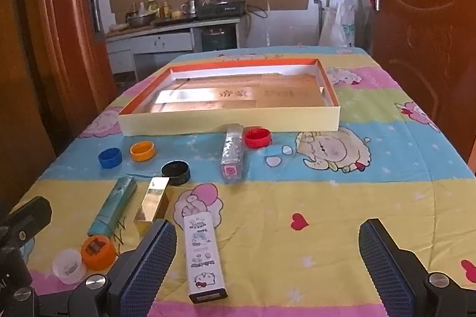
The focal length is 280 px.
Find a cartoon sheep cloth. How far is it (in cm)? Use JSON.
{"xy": [329, 150], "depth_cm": 31.6}
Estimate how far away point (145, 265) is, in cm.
8.1
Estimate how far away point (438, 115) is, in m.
0.733
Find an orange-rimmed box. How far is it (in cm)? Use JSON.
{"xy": [276, 94], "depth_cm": 44.1}
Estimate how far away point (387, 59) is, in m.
1.089
